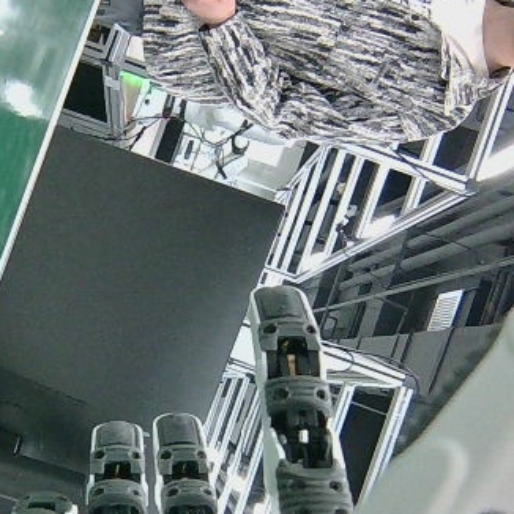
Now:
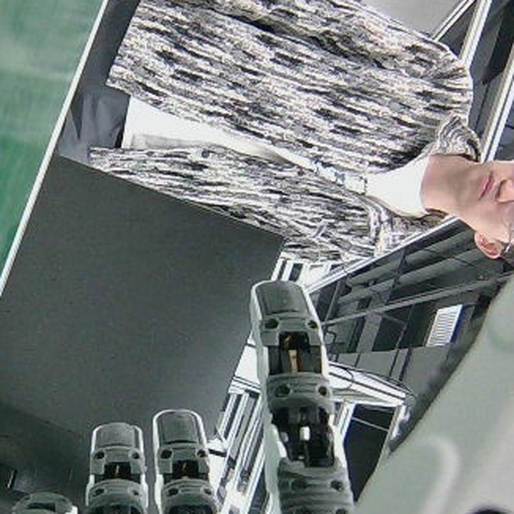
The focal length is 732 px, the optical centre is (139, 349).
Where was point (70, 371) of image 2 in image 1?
[74, 342]
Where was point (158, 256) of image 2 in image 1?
[160, 229]
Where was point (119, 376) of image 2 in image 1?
[121, 347]
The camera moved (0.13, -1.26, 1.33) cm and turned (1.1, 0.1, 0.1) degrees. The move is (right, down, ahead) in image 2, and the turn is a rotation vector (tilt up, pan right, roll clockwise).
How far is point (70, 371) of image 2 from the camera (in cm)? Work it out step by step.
In image 1: (74, 342)
Lens distortion: small
With the camera's turn undone = (74, 342) rotated by (-1.1, -0.1, -0.1) degrees = (73, 356)
Shift in y = 356 - 371 = -15 px
Pixels from centre = 356 - 349 = 7 px
Depth = (focal length * move down - pixels from centre * move ahead) / shift = (732 * (-1.26) - 7 * 1.33) / (-15) = (-922.32 - 9.31) / (-15) = -931.63 / (-15) = 62.1 cm
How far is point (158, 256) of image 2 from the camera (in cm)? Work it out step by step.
In image 1: (160, 229)
Lens distortion: small
With the camera's turn undone = (160, 229) rotated by (-1.1, -0.1, -0.1) degrees = (158, 243)
Shift in y = 243 - 256 = -13 px
Pixels from centre = 243 - 349 = -106 px
Depth = (focal length * move down - pixels from centre * move ahead) / shift = (732 * (-1.26) - (-106) * 1.33) / (-13) = (-922.32 - (-140.98)) / (-13) = -781.34 / (-13) = 60.1 cm
